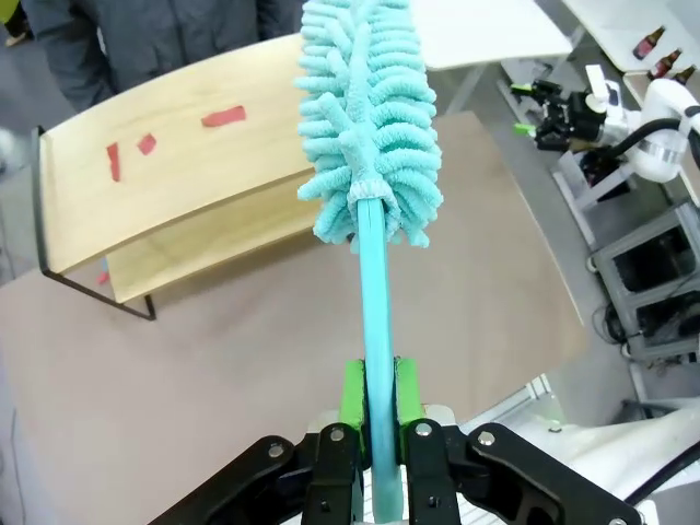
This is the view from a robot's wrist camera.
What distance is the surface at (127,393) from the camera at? 62.2 centimeters
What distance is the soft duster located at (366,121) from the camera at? 13.5 centimeters
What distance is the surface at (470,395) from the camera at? 70.4 centimeters
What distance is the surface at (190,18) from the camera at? 52.2 centimeters
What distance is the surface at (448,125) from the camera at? 85.1 centimeters
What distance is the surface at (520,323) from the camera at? 75.3 centimeters
